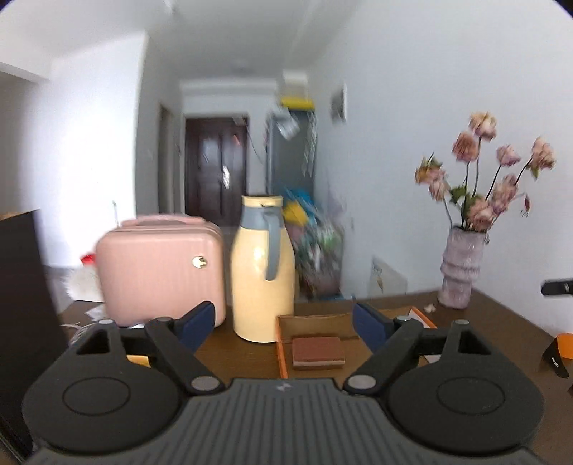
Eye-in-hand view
Operator: Estimate the yellow flask @ (263,268)'s real width, not how big it looks in the image.
Robot: I'd estimate 134 mm.
Operator: Depth estimate for the pink case @ (159,269), please.
Robot: Around 517 mm.
Operator: Compute the norm of the vector from the pink case @ (159,269) to the sponge @ (317,352).
Robot: My estimate is 364 mm.
